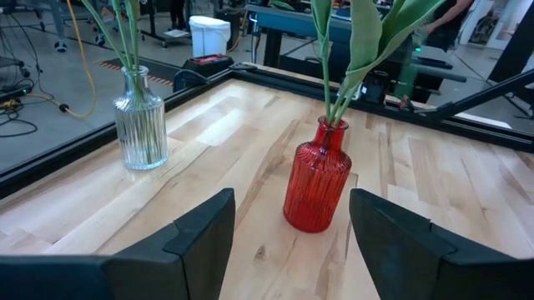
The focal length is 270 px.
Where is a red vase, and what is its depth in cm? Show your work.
Pixel: (321, 162)
Edge pixels: (292, 168), (345, 180)
Size in the image = sqrt((345 - 292)^2 + (180 - 168)^2) = 54 px
Physical size: about 5.5 cm
Depth = focal length * physical size / size in the image = 270 * 5.5 / 54 = 27.5 cm
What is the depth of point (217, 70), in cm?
243.0
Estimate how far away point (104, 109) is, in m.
2.28
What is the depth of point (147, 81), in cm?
33.0
